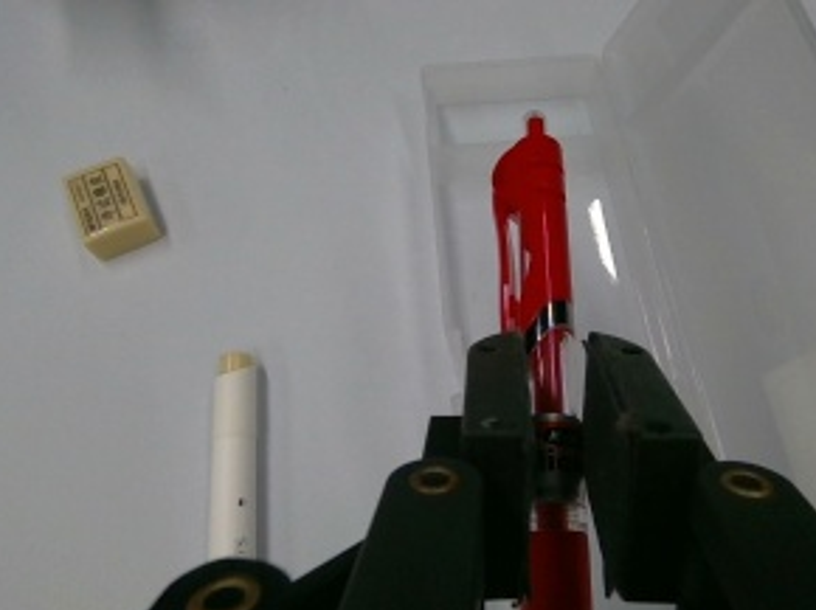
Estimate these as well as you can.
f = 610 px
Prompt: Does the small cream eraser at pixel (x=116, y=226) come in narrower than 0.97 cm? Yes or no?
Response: no

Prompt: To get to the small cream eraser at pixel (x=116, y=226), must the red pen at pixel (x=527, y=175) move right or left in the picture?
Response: left

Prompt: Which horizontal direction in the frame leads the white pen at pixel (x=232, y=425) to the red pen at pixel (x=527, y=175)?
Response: right

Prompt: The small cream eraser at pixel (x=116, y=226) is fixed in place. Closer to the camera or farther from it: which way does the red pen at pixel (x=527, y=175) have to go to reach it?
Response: farther

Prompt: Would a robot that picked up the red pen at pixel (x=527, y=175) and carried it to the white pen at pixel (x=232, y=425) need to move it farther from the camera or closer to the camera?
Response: farther

